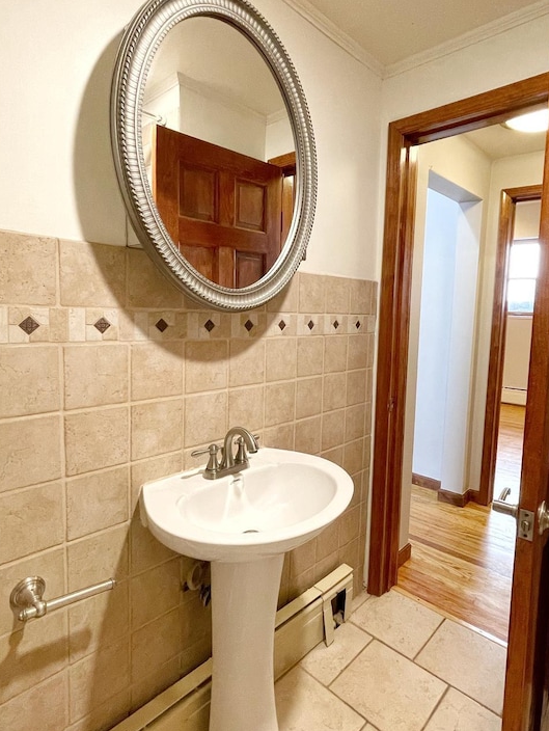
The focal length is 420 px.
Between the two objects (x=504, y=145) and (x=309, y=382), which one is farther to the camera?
(x=504, y=145)

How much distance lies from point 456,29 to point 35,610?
2.06m

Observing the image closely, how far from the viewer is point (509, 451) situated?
3.93m

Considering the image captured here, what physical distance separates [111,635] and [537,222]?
6152 mm

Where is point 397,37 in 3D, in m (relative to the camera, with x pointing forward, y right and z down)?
(1.46, 0.45, -1.18)

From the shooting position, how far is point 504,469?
3430 mm

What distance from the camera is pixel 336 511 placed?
956 millimetres

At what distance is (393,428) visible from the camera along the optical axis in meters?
1.84

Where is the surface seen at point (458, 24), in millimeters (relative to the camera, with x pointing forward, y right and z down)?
(1372, 631, -1168)

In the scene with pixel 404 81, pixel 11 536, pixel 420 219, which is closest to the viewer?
pixel 11 536

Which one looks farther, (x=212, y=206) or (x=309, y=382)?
(x=309, y=382)

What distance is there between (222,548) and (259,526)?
1.19 ft

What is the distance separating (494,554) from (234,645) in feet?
5.65

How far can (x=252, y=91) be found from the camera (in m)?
1.19

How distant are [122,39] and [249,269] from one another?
587mm

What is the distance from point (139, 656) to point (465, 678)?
3.71 feet

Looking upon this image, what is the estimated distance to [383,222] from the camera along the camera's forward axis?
67.5 inches

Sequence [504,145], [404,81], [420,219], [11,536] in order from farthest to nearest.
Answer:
1. [504,145]
2. [420,219]
3. [404,81]
4. [11,536]

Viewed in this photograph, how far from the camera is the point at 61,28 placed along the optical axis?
86 cm

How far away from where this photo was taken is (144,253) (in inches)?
40.4

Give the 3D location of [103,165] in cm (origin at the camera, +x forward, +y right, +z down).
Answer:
(95, -38, -45)

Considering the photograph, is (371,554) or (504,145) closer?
(371,554)

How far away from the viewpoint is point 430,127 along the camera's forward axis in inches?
61.4
